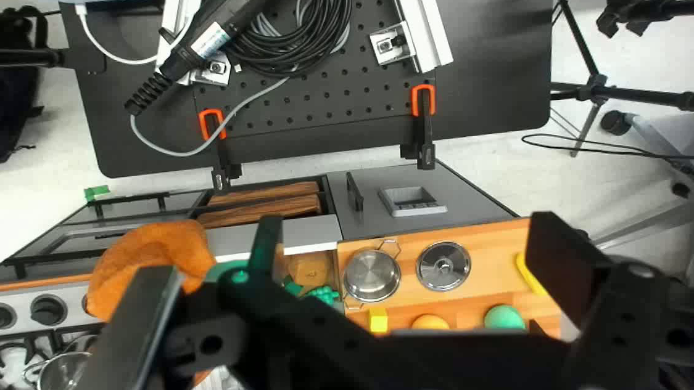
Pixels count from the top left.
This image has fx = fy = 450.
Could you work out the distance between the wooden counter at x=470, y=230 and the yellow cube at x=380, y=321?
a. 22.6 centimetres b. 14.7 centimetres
a

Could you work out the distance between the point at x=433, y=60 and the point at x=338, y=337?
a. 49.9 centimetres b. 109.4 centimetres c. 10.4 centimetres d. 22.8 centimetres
a

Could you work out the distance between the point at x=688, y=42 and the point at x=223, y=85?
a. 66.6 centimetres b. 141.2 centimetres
b

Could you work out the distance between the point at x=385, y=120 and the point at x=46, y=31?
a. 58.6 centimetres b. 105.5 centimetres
b

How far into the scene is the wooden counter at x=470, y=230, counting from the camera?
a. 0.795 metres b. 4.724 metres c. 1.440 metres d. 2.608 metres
a

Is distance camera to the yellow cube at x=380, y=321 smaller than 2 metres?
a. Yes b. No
a

